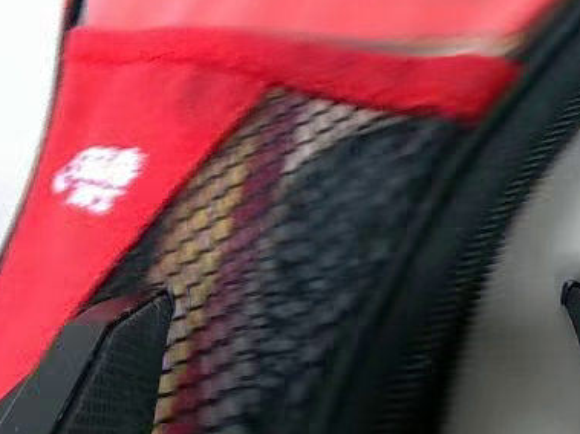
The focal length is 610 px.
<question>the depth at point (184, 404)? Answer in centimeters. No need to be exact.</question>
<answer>About 11 centimetres.</answer>
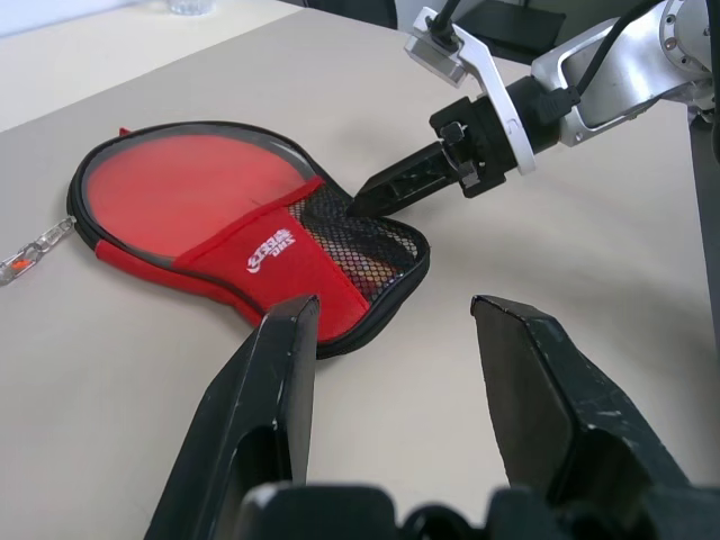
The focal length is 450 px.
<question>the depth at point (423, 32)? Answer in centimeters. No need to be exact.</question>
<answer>About 26 centimetres.</answer>
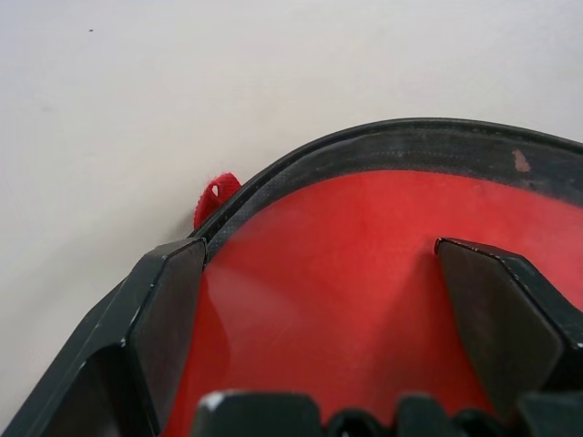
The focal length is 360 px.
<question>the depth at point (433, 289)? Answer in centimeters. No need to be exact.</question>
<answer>About 10 centimetres.</answer>
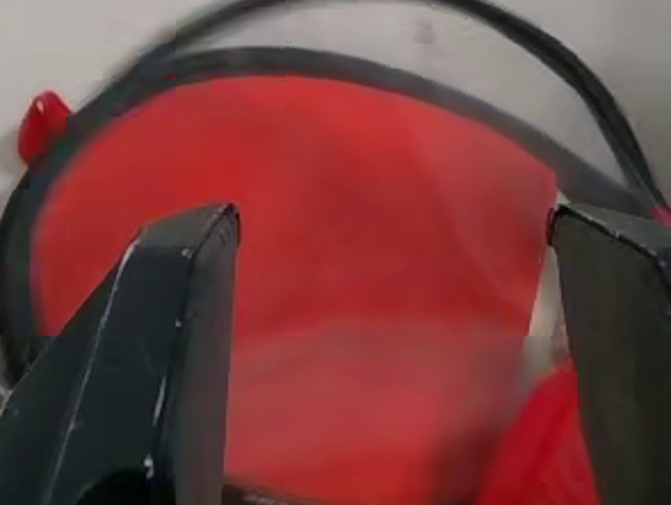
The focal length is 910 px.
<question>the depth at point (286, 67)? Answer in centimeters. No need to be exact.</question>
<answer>About 29 centimetres.</answer>
